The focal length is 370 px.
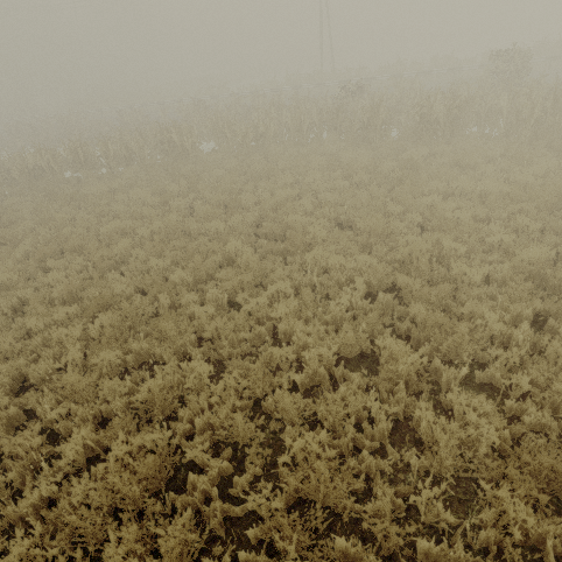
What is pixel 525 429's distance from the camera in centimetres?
477

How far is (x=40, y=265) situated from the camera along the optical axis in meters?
9.85

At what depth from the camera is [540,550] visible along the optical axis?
369 cm

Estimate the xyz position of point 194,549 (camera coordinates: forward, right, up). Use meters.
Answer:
(3.52, -0.87, -2.70)

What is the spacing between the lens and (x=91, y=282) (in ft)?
27.6

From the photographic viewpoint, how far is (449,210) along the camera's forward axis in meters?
9.81

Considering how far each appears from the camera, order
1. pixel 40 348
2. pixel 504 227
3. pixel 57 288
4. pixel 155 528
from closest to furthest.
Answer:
pixel 155 528
pixel 40 348
pixel 57 288
pixel 504 227

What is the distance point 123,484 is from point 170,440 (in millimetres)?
834

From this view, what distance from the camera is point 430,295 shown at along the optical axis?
6.74 m

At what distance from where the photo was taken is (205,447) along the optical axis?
4602mm

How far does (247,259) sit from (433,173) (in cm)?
781

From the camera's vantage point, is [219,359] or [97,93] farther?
[97,93]

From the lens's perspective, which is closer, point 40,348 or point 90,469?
point 90,469

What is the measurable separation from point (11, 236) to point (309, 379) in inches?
434

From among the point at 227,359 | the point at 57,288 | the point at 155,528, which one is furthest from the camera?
the point at 57,288

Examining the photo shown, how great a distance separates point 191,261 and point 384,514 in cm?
662

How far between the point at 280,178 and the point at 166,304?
7513 millimetres

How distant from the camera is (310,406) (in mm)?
4867

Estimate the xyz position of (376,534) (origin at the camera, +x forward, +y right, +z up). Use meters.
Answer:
(3.61, 0.93, -2.50)

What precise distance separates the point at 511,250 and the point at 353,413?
5.42 m

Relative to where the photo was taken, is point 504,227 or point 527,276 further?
point 504,227
